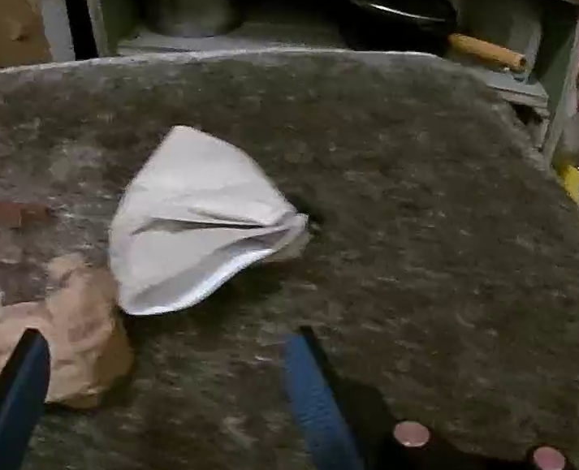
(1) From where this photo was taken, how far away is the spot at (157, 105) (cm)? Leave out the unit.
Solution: 30.8
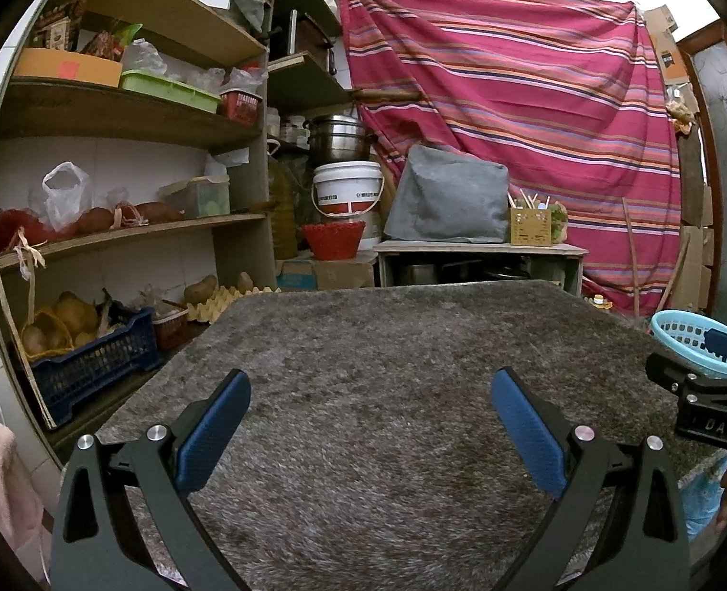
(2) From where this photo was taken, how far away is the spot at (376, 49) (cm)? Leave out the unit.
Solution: 109.7
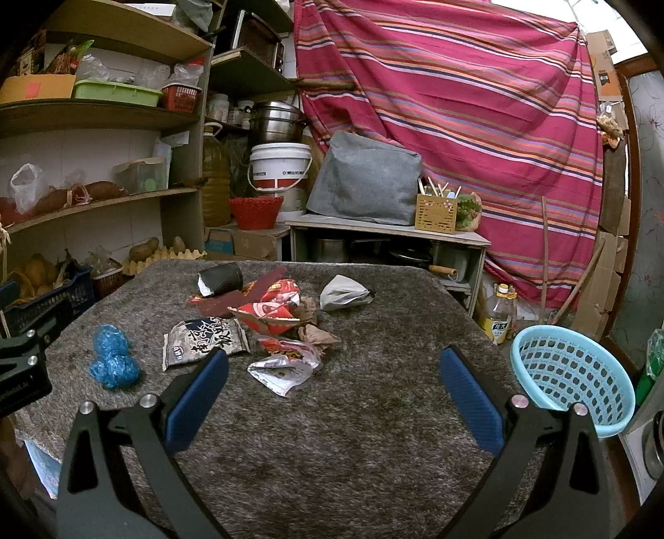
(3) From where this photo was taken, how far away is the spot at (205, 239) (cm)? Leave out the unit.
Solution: 95.7
